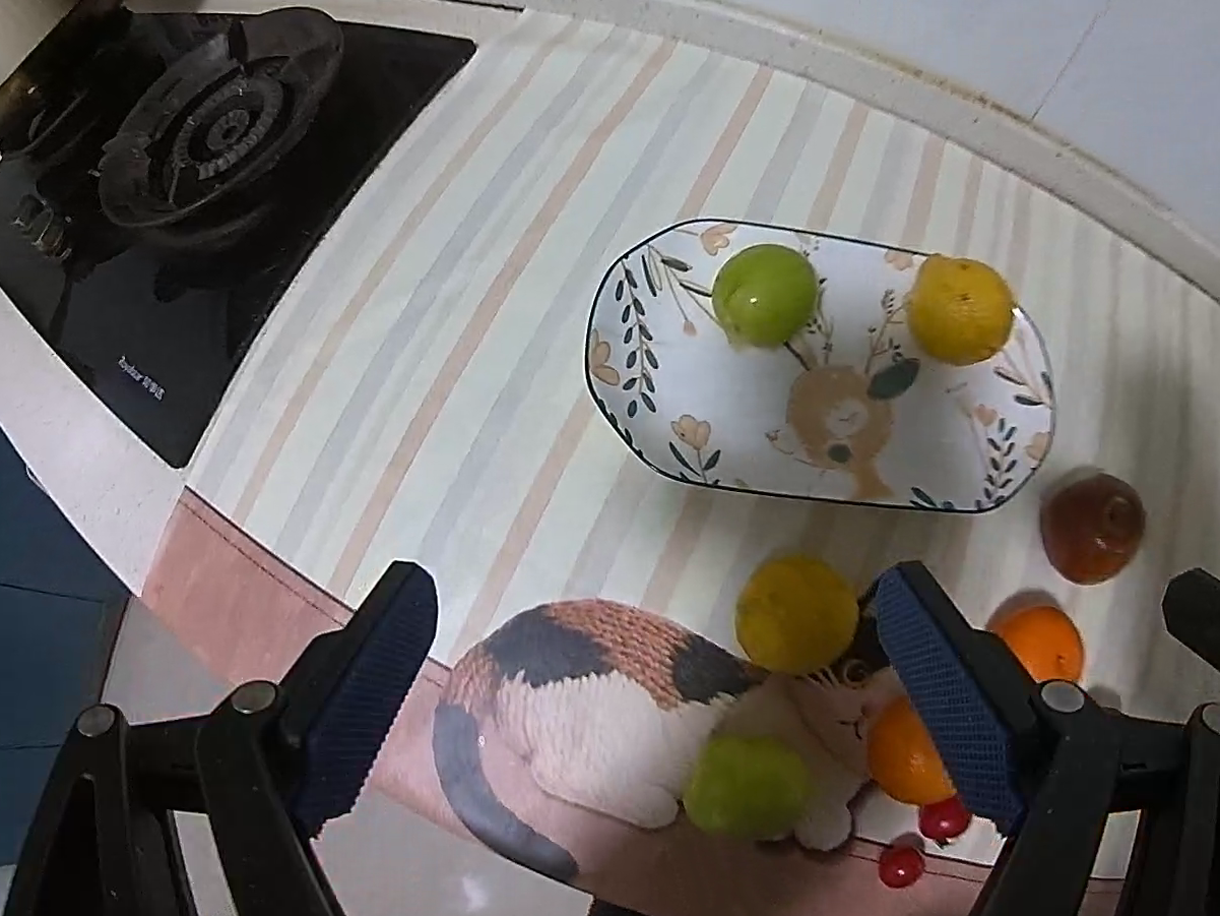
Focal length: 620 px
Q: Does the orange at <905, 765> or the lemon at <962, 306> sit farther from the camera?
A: The lemon.
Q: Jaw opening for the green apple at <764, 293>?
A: 5.5 cm.
